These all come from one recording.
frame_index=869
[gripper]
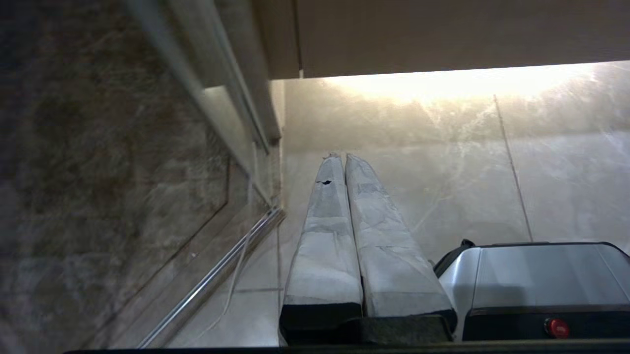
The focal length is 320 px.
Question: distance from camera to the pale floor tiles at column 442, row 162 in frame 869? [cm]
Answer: 80.1

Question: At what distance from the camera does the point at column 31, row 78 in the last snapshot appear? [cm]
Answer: 86.6

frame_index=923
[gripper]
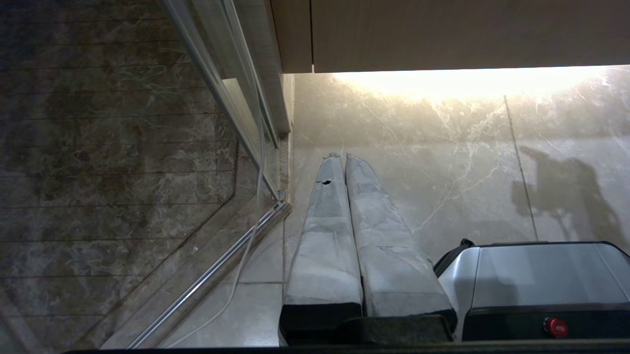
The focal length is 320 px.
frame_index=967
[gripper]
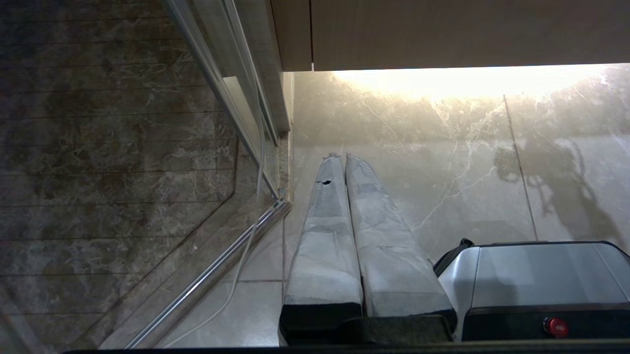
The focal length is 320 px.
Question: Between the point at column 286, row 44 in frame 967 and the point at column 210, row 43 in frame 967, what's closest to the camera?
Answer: point at column 210, row 43 in frame 967

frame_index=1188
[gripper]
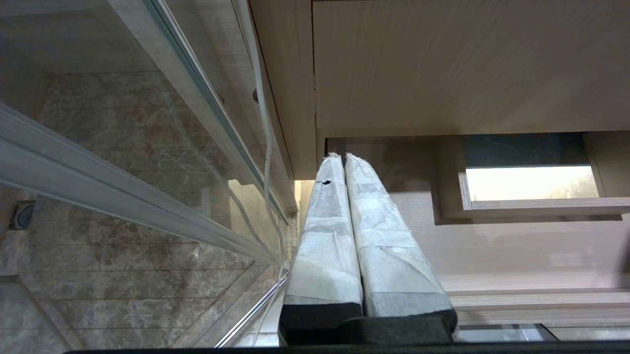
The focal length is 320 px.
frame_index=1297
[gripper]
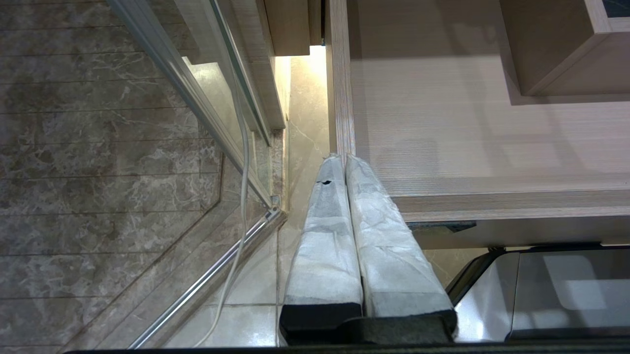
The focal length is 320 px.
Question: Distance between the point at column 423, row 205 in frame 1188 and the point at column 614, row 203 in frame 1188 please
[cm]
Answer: 36.6

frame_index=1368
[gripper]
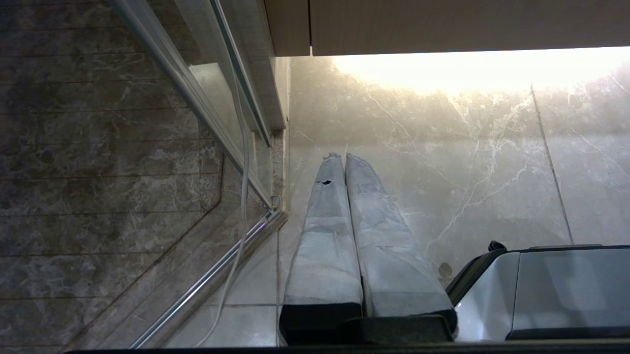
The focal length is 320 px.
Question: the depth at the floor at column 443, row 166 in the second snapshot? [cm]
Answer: 79.6

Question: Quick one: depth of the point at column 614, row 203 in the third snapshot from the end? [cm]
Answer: 63.3

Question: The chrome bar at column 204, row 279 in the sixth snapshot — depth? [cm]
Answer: 58.5

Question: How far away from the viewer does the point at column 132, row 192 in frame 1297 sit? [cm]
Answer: 65.2

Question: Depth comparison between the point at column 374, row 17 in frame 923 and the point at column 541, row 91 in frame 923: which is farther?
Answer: point at column 541, row 91 in frame 923

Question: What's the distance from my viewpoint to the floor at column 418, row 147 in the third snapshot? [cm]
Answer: 81.5

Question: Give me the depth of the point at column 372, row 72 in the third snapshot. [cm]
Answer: 88.3

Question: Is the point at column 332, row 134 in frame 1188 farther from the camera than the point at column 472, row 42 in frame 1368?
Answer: Yes

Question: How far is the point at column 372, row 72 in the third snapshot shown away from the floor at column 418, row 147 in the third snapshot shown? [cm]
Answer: 25.1

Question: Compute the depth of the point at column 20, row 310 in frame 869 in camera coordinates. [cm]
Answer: 68.2

